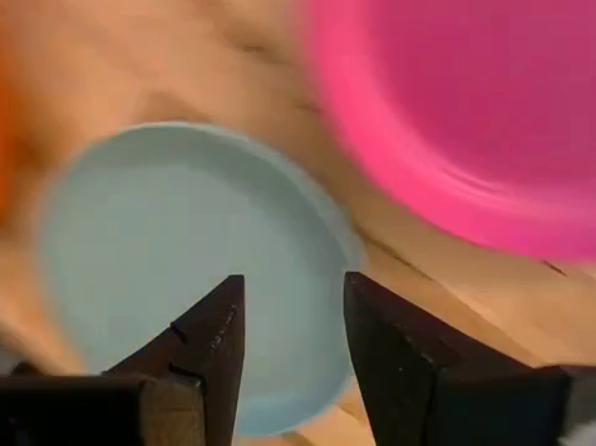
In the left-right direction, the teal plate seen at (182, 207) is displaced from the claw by 5.2 cm left.
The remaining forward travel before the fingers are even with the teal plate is 11.5 cm.
